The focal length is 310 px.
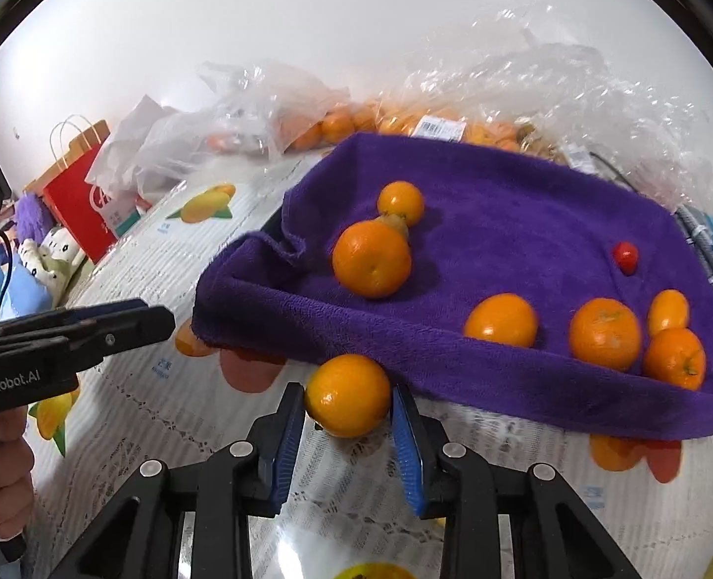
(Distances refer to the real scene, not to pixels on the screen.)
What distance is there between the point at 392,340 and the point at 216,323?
3.85 inches

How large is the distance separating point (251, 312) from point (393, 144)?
0.198 m

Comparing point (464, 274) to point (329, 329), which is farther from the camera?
point (464, 274)

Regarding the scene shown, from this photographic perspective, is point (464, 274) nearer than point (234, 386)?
No

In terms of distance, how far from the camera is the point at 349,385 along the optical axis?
10.5 cm

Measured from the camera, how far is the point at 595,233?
0.606 feet

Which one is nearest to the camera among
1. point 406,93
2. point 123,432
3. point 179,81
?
point 123,432

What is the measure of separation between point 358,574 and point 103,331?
0.477ft

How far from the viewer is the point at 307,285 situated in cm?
17.8

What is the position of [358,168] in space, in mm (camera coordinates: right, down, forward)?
(3, -105, 249)

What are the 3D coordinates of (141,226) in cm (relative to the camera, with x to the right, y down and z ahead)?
(-24.2, -7.7, 27.8)

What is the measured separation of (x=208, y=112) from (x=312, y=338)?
0.267 m

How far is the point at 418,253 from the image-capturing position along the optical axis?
0.187 meters

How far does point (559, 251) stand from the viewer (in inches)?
7.03

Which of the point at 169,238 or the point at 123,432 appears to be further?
the point at 169,238

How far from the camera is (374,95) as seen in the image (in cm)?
35.2

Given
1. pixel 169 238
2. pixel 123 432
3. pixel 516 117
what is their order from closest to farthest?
1. pixel 123 432
2. pixel 169 238
3. pixel 516 117

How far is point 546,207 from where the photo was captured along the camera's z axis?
0.701 feet

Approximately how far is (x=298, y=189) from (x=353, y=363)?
13.3 centimetres

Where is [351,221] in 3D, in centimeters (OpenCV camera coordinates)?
(-0.3, -5.0, 21.8)

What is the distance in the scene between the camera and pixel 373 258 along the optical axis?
145 mm

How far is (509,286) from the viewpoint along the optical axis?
163 millimetres

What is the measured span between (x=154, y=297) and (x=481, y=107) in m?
0.380
